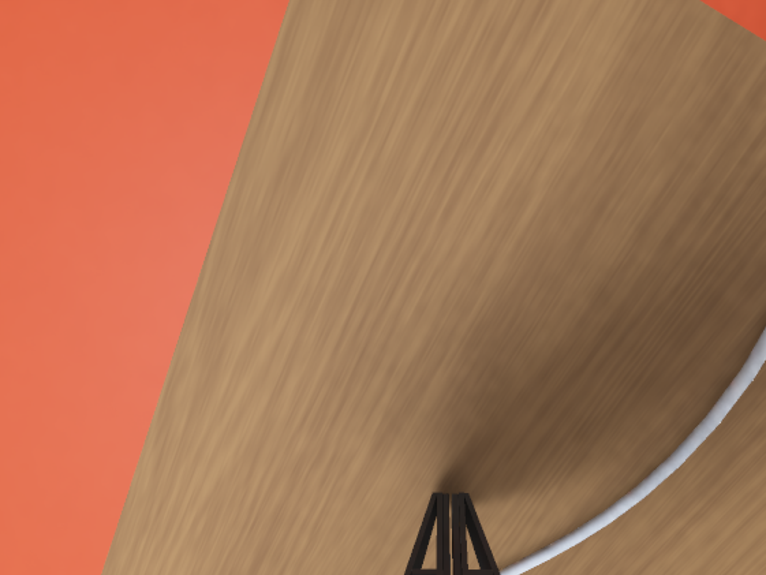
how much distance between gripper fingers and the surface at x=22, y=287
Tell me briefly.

That's about 125 millimeters.

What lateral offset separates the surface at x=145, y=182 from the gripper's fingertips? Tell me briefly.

It comes to 71 millimeters left.

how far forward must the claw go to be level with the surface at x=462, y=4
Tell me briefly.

About 6 millimeters.

